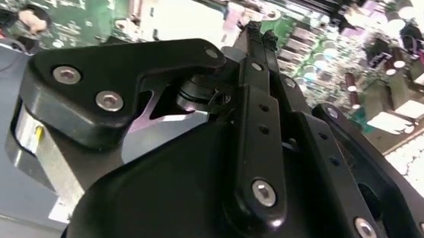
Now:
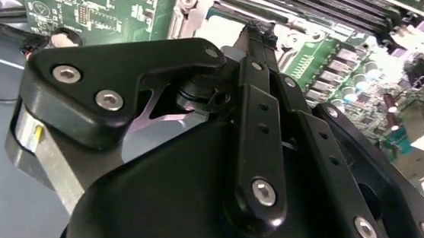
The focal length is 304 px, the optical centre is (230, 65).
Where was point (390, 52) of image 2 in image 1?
[340, 32]
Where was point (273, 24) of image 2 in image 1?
[227, 2]
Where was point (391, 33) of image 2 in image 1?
[341, 13]
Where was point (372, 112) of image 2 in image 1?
[336, 91]
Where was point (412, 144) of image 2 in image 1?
[368, 122]
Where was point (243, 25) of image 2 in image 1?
[197, 3]
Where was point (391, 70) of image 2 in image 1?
[350, 49]
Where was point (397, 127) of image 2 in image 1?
[358, 106]
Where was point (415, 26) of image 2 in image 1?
[361, 6]
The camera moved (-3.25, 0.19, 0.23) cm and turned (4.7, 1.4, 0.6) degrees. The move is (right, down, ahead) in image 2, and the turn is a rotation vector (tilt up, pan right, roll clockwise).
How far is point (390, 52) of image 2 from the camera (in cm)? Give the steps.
Same point in image 1: (340, 32)
Lens distortion: small
With the camera's turn undone = (340, 32) rotated by (-4.7, -1.4, -0.6) degrees = (331, 56)
Shift in x = 331 - 390 = -59 px
Pixels from centre = 331 - 230 = 101 px
Depth = (focal length * move right - pixels from centre * move ahead) / shift = (304 * (-3.25) - 101 * 0.23) / (-59) = (-988 - 23.23) / (-59) = -1011.23 / (-59) = 17.1 cm
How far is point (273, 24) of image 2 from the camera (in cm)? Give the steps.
Same point in image 1: (227, 2)
Lens distortion: small
With the camera's turn undone = (227, 2) rotated by (-4.7, -1.4, -0.6) degrees = (219, 28)
Shift in x = 219 - 273 = -54 px
Pixels from centre = 219 - 230 = -11 px
Depth = (focal length * move right - pixels from centre * move ahead) / shift = (304 * (-3.25) - (-11) * 0.23) / (-54) = (-988 - (-2.53)) / (-54) = -985.47 / (-54) = 18.2 cm
